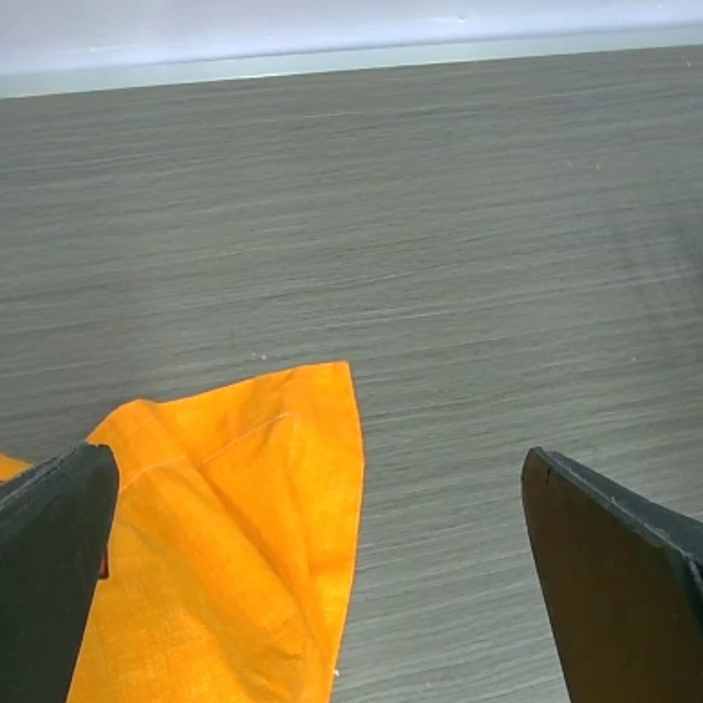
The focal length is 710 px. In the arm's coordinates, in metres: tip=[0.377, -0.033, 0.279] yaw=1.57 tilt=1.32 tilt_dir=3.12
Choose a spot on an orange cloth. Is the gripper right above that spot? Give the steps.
Orange cloth: at (197, 702)
Where the gripper would land: (293, 602)
Error right in the image: about -0.038 m
Error up in the image: about -0.045 m
Image right, in the arm's axes = (cos(yaw), sin(yaw)) = (cos(1.57), sin(1.57)) = (0.001, 1.000)
Image up, in the arm's axes = (-sin(yaw), cos(yaw)) = (-1.000, 0.001)
Move = error right * image right + error up * image up = -0.038 * (0.001, 1.000) + (-0.045) * (-1.000, 0.001) = (0.045, -0.038) m
New position = tip + move = (0.377, -0.033) + (0.045, -0.038) = (0.422, -0.071) m
Length of the move = sqrt(0.045^2 + (-0.038)^2) = 0.059 m
Lined up (within 0.02 m)? 0.059 >= 0.02, so no
